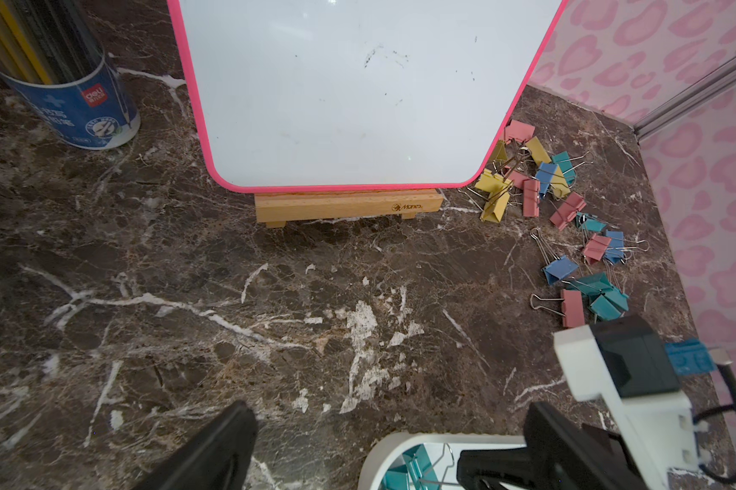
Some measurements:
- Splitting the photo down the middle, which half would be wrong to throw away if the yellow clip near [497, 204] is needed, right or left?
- Right
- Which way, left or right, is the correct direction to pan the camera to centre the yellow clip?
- Right
